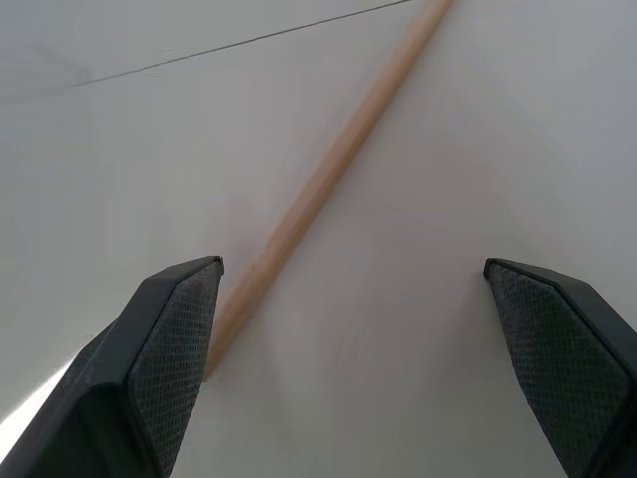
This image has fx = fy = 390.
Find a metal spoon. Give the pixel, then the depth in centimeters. no metal spoon visible
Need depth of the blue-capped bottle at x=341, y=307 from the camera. not visible
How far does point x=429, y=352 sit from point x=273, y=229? roughly 5.5cm
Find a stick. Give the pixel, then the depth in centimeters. x=328, y=169, 12.3cm
